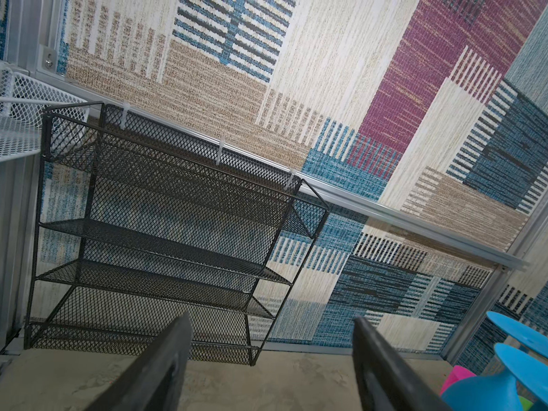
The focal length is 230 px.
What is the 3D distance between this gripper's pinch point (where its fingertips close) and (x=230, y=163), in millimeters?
316

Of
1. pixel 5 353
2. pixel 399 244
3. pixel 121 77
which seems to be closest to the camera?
pixel 121 77

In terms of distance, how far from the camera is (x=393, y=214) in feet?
1.646

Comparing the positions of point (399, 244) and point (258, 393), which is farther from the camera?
point (399, 244)

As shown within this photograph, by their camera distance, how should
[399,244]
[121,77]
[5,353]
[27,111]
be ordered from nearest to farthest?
1. [27,111]
2. [121,77]
3. [5,353]
4. [399,244]

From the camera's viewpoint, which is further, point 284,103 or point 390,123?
point 390,123

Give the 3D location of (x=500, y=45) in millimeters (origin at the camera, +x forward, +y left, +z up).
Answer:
(469, -464, 306)

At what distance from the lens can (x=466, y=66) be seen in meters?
0.467

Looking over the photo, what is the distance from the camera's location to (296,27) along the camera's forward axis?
0.366 meters

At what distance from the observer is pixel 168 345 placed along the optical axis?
0.240ft

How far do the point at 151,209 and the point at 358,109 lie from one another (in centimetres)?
42.8

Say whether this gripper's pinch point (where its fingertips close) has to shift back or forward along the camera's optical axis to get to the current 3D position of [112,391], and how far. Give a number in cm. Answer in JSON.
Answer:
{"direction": "back", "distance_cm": 4.1}

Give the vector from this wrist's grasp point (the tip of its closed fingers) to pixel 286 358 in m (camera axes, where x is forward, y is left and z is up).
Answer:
(0.451, -0.032, -0.286)

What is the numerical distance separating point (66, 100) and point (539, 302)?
1163 millimetres

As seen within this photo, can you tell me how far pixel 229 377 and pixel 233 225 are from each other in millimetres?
277

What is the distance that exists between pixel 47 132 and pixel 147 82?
176 millimetres

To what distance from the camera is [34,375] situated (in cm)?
34.3

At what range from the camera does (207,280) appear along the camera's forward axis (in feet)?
1.569

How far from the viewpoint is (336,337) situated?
2.207 ft

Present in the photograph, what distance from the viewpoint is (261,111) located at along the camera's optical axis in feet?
1.320

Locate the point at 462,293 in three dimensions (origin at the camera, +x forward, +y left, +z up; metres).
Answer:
(0.770, -0.615, -0.269)

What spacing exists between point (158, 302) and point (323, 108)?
0.464 meters

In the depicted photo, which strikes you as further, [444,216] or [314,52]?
[444,216]

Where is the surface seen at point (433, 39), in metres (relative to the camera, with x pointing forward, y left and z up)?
(0.428, -0.300, 0.291)

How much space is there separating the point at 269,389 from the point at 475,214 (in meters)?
0.677

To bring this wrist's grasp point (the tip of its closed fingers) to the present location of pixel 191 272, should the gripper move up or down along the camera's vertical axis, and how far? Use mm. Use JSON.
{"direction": "down", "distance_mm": 77}

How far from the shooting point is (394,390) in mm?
71
